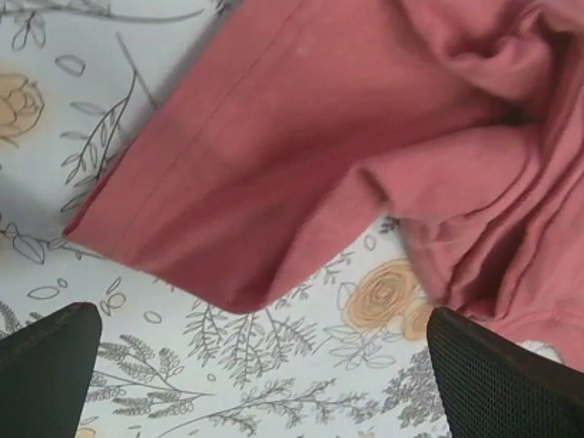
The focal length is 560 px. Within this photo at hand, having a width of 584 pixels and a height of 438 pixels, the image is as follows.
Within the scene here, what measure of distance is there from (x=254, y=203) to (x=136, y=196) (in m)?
0.035

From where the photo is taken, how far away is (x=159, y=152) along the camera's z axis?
15.8cm

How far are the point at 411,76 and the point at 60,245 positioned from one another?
0.399ft

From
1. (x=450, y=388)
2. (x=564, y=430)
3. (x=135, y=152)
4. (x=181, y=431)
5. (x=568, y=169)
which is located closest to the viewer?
(x=564, y=430)

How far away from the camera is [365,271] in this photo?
235 millimetres

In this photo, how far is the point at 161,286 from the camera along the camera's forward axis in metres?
0.187

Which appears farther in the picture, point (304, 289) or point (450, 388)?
point (304, 289)

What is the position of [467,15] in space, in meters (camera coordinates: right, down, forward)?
(0.052, -0.060, 0.171)

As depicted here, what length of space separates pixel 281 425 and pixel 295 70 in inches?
7.00

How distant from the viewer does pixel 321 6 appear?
15.9cm

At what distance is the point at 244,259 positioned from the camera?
17.7 cm

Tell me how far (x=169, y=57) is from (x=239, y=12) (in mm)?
22

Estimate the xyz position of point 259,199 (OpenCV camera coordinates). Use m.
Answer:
(-0.010, -0.006, 0.172)

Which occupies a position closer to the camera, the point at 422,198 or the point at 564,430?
the point at 564,430

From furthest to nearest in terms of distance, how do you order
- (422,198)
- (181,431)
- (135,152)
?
1. (181,431)
2. (422,198)
3. (135,152)

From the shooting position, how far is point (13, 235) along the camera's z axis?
0.151 metres

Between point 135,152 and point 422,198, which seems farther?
point 422,198

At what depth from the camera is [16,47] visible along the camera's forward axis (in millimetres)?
128

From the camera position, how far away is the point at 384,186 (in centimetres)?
16.8

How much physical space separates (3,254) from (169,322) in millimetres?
64

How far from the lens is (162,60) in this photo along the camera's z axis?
14.6cm

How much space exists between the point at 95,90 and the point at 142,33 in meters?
0.019

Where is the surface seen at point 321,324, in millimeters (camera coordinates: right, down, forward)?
(12, 45, 240)
